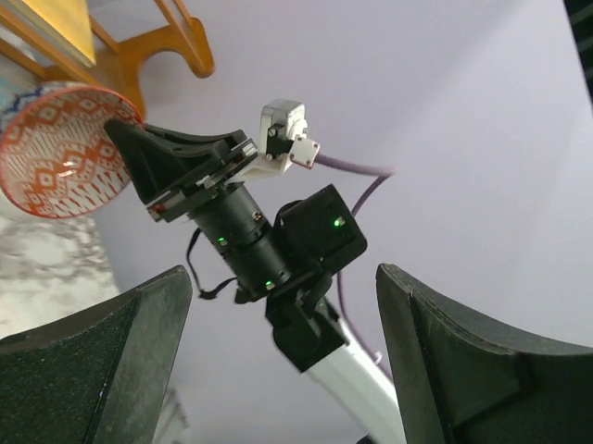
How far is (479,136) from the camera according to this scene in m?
0.67

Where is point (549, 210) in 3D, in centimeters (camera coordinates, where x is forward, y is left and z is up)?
(67.2, -46.8, 3.1)

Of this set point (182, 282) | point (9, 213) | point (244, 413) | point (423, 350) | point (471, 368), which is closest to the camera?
point (471, 368)

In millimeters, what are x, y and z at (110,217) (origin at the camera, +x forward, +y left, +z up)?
(699, 367, 18)

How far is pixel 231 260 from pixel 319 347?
11.7cm

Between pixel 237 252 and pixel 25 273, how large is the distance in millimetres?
350

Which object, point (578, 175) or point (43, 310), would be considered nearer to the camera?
point (43, 310)

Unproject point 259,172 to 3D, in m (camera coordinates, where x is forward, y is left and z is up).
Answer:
(0.294, 0.032, 0.044)

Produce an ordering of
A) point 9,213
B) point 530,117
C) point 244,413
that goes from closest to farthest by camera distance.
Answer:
point 9,213 < point 530,117 < point 244,413

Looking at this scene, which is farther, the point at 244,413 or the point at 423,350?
the point at 244,413

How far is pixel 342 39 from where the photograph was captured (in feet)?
2.19

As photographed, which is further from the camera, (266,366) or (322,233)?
(266,366)

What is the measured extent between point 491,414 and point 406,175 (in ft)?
2.14

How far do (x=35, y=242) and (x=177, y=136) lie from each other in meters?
0.35

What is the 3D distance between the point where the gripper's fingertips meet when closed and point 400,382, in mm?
61

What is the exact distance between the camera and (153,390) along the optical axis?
0.361 ft

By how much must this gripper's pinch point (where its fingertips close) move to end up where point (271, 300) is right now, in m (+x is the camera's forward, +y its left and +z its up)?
(0.195, 0.020, -0.051)

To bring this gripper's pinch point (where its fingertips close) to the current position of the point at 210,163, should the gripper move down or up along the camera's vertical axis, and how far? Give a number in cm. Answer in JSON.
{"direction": "up", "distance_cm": 6.9}

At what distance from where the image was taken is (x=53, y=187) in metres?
0.31

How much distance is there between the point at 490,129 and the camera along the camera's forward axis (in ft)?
2.18

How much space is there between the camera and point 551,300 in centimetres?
68.8

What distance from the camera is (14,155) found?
0.28 meters

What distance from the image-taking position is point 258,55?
677 mm

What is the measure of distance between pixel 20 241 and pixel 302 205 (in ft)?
1.36

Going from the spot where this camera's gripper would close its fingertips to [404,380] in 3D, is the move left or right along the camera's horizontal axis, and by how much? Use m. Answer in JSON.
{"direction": "right", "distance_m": 0.039}

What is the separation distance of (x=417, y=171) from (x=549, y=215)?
261mm

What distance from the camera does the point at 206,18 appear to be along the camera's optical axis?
676 mm
